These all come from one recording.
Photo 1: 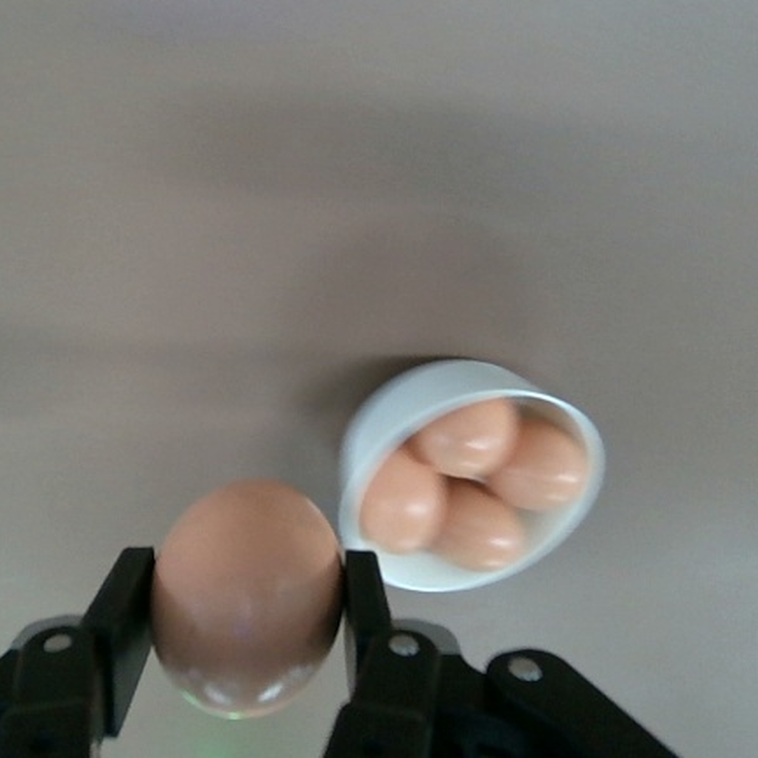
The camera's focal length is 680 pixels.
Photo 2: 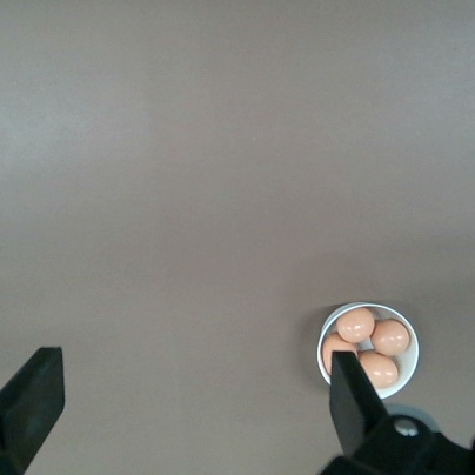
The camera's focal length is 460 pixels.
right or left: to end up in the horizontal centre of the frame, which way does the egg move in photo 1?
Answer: Right.
